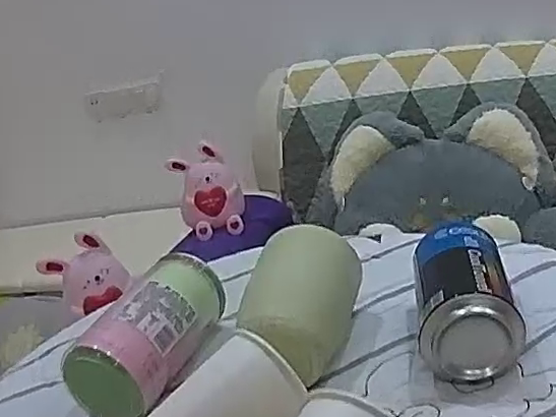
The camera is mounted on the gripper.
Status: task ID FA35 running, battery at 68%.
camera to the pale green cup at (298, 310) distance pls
Its depth is about 39.3 centimetres.

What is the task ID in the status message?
The task ID is FA35.

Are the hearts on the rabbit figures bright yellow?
No, the hearts on the rabbit figures are red.

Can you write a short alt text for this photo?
Cans, a cup and pink rabbit figures on a bed, with a large grey plush toy behind them.

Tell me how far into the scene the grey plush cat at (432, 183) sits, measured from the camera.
Around 101.4 centimetres.

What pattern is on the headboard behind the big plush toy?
It has a geometric pattern of triangles and diamonds in yellow, white and green tones.

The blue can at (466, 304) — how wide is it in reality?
Just about 5.8 centimetres.

